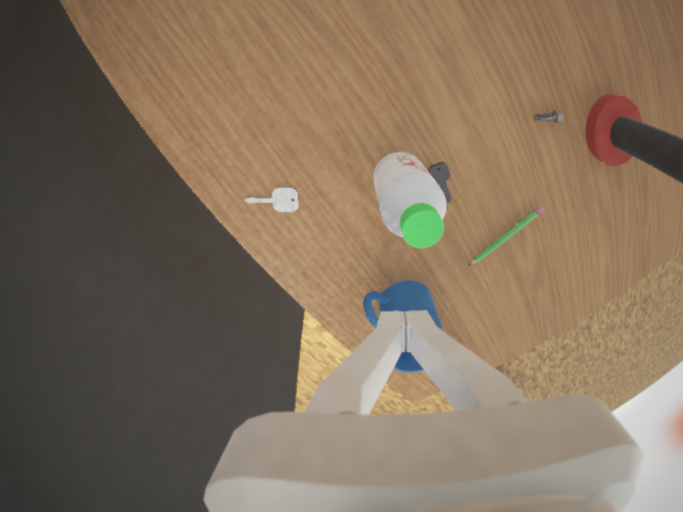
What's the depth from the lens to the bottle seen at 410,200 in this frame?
approximately 0.217 m
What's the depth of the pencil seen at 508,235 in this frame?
approximately 0.329 m
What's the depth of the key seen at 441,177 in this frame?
approximately 0.298 m
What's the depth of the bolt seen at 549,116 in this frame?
approximately 0.247 m
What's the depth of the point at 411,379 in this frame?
approximately 0.494 m
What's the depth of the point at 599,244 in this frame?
approximately 0.342 m
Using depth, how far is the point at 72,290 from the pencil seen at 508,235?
approximately 0.656 m
